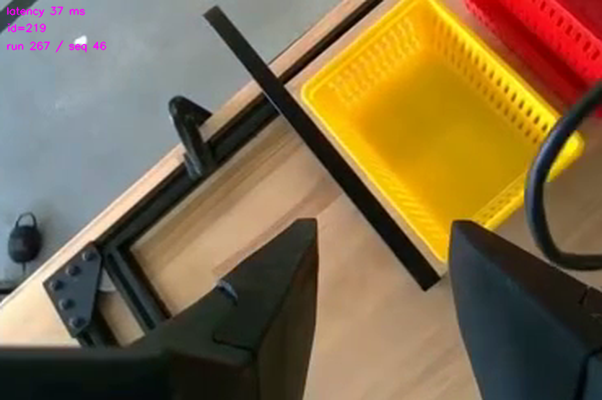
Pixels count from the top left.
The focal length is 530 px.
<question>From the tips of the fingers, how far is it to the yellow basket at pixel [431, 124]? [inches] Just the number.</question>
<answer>11.8</answer>
